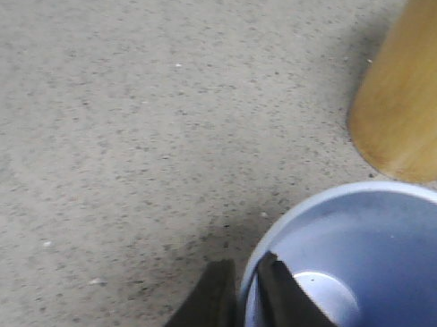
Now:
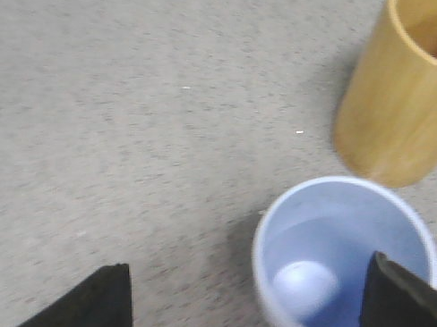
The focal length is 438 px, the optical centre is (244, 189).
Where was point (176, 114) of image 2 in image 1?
[164, 97]
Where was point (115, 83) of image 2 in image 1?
[92, 60]
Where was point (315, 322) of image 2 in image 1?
out of view
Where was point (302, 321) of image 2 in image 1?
out of view
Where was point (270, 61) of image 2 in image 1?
[276, 33]
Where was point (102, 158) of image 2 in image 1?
[75, 150]
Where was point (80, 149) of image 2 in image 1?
[49, 140]
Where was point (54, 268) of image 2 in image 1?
[15, 284]
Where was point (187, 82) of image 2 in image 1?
[177, 59]
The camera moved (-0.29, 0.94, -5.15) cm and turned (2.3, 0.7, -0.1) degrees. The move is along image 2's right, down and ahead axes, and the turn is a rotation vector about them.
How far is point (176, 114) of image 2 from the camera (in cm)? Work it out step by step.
In image 1: (164, 97)
Lens distortion: small
Corrected for the turn = (164, 97) rotated by (-2.3, -0.7, 0.1) degrees = (159, 115)
Disparity in x = 159 − 176 = -17 px
Pixels from centre = 159 − 244 = -85 px
Depth = (focal length × move right − pixels from centre × move ahead) / disparity = (438 × (-0.29) − (-85) × (-5.15)) / (-17) = (-127.02 − 437.75) / (-17) = -564.77 / (-17) = 33.2 cm
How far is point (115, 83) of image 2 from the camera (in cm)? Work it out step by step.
In image 1: (92, 60)
Lens distortion: small
Corrected for the turn = (92, 60) rotated by (-2.3, -0.7, 0.1) degrees = (88, 78)
Disparity in x = 88 − 115 = -27 px
Pixels from centre = 88 − 244 = -156 px
Depth = (focal length × move right − pixels from centre × move ahead) / disparity = (438 × (-0.29) − (-156) × (-5.15)) / (-27) = (-127.02 − 803.4) / (-27) = -930.42 / (-27) = 34.5 cm
